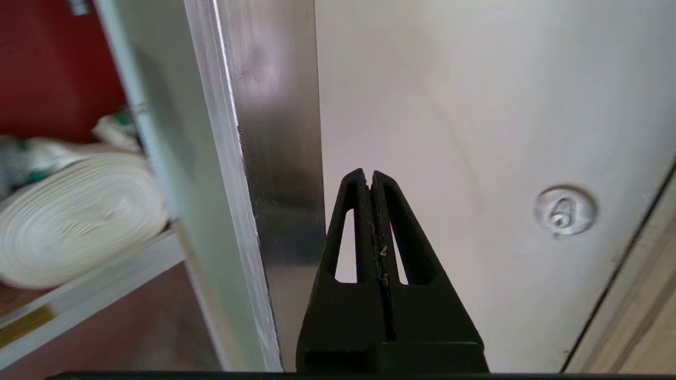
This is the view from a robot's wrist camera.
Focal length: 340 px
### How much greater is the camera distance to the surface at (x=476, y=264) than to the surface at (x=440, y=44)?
approximately 68 mm

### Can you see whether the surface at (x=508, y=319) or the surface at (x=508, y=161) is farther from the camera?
the surface at (x=508, y=319)

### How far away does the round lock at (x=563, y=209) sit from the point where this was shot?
approximately 337 mm

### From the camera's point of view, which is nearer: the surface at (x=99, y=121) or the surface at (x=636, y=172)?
the surface at (x=636, y=172)

